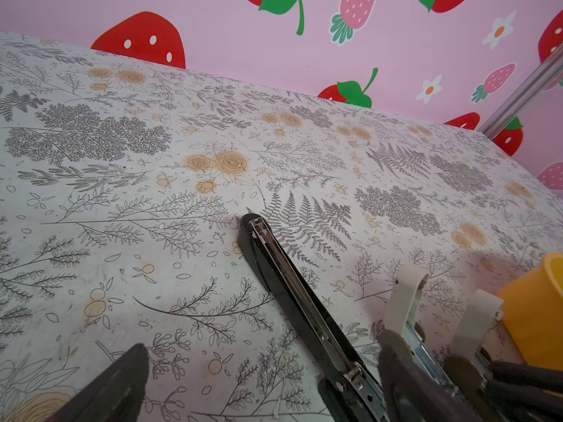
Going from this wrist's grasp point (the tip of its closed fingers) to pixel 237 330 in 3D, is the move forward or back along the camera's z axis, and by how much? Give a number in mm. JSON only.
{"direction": "forward", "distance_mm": 88}

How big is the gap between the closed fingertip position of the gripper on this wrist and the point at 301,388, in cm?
10.4

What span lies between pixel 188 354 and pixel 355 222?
0.752ft

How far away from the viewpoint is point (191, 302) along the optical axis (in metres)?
0.181

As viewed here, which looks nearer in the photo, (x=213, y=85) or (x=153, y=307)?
(x=153, y=307)

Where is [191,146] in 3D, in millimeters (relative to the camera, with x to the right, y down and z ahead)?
(-117, -78, 301)

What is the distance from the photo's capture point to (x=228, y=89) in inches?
16.91

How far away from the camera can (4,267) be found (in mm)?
155

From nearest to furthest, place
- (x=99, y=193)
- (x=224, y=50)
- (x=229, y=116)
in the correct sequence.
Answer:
(x=99, y=193)
(x=229, y=116)
(x=224, y=50)

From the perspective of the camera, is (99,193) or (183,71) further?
(183,71)

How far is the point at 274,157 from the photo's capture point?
0.340 meters

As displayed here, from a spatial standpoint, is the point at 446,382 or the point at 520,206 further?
the point at 520,206

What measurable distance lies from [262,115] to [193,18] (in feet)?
0.660

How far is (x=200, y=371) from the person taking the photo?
156 mm

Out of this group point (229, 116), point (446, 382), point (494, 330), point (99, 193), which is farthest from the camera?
point (229, 116)

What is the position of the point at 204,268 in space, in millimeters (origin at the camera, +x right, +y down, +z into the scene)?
(-68, 48, 203)

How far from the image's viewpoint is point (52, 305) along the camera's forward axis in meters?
0.151

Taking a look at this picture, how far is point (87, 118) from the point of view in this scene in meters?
0.274

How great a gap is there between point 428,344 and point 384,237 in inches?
4.54

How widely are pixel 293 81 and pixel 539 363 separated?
21.17 inches

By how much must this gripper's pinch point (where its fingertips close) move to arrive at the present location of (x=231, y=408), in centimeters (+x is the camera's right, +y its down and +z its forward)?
(-2.6, 6.7, 5.7)

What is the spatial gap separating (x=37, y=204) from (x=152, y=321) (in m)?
0.145

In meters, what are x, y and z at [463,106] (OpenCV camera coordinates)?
(0.486, -0.261, 0.682)

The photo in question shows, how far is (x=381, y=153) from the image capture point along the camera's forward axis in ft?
1.477

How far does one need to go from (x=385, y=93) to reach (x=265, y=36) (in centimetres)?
31.8

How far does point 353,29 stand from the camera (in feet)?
1.603

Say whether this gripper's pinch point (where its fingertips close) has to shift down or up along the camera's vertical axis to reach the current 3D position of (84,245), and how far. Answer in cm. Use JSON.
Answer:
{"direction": "up", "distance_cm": 2.8}
